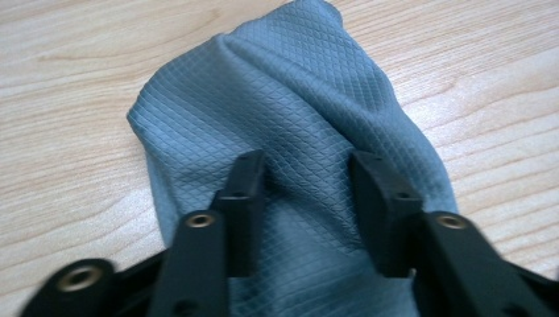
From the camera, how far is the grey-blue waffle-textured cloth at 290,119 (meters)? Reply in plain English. The estimated depth of the grey-blue waffle-textured cloth at 290,119 from the camera is 0.095m.
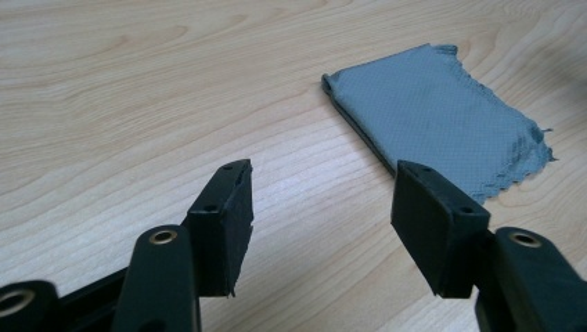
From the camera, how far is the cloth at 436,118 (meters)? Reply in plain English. The estimated depth of the cloth at 436,118 from the camera is 0.208m.
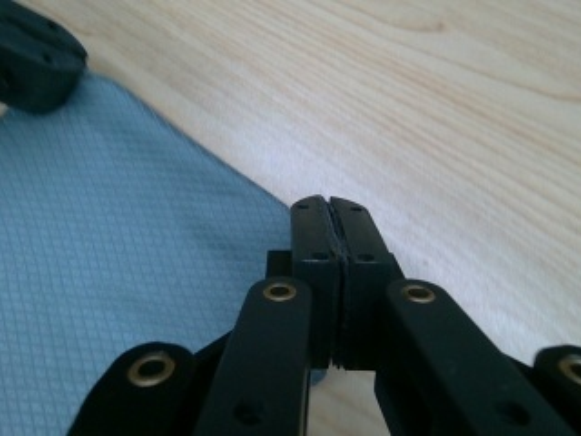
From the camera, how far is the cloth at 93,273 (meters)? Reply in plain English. The estimated depth of the cloth at 93,273 from the camera is 0.110m.
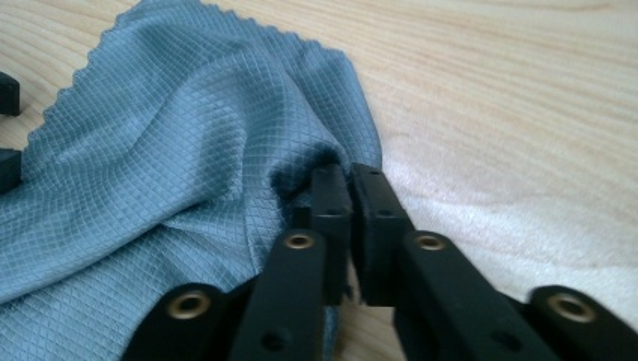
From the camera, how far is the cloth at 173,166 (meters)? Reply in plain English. The estimated depth of the cloth at 173,166 from the camera is 0.108m.
